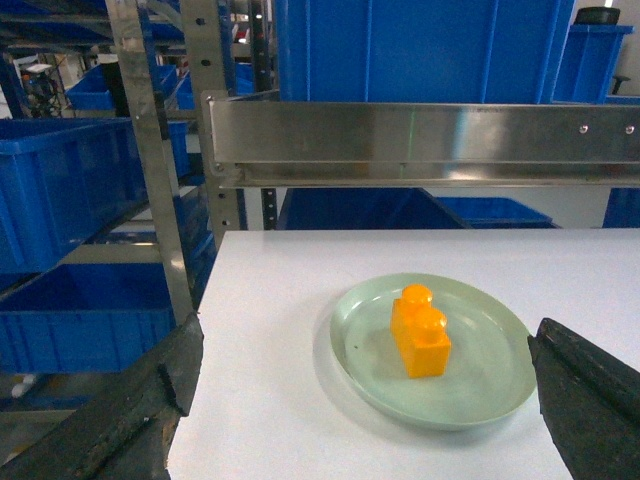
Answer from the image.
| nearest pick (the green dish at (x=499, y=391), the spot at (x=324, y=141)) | green dish at (x=499, y=391) |
